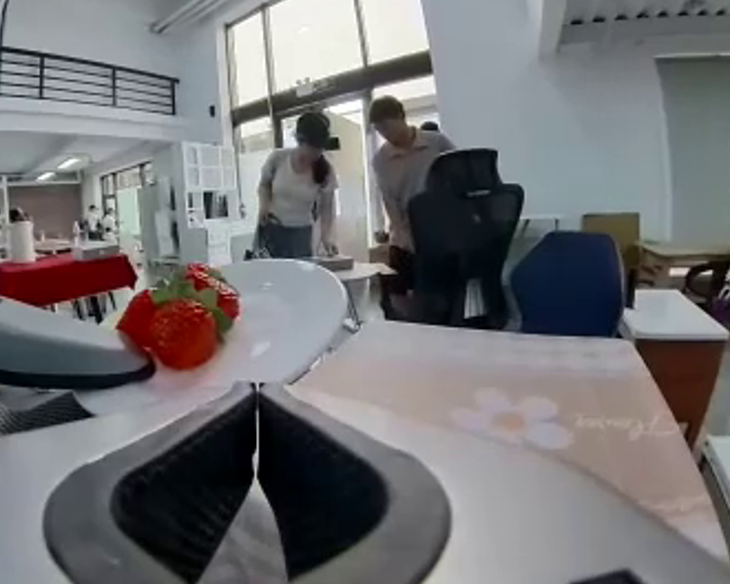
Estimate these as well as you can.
Can you tell if the surface at 202,144 is closer to the camera than the surface at 443,304?
no
Can you tell if the surface at 167,184 is closer to the camera than the surface at 335,374?
no
Can you tell if the surface at 246,149 is closer to the camera than the surface at 551,118?
no
What distance is there between the surface at 335,374 and the surface at 246,149?
around 17.4 ft
